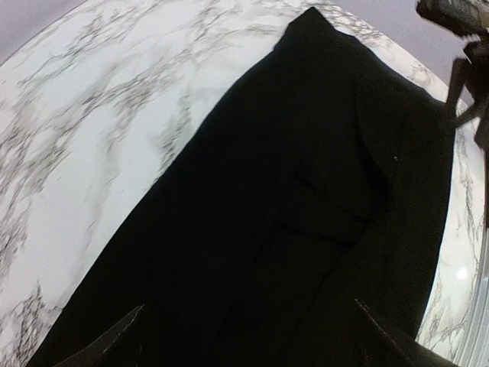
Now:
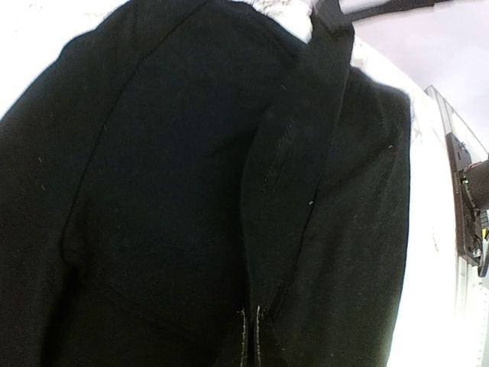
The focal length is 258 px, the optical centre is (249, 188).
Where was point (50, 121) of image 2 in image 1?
[267, 92]
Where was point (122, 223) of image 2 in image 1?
[313, 149]
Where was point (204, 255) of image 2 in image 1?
[350, 172]
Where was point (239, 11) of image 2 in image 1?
[352, 44]
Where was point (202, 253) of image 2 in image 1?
[349, 170]
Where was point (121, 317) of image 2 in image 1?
[312, 194]
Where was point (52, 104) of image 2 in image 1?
[267, 83]
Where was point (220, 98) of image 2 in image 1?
[351, 98]
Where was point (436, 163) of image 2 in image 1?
[474, 159]
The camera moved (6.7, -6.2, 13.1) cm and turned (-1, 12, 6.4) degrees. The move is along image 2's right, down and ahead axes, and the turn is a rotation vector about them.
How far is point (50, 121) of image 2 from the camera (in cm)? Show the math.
Same point in image 1: (267, 92)
Lens distortion: too large to triangulate
Depth by eye ≈ 11.1 cm
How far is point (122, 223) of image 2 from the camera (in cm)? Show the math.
Same point in image 1: (313, 149)
Lens distortion: too large to triangulate
Depth by eye ≈ 11.5 cm
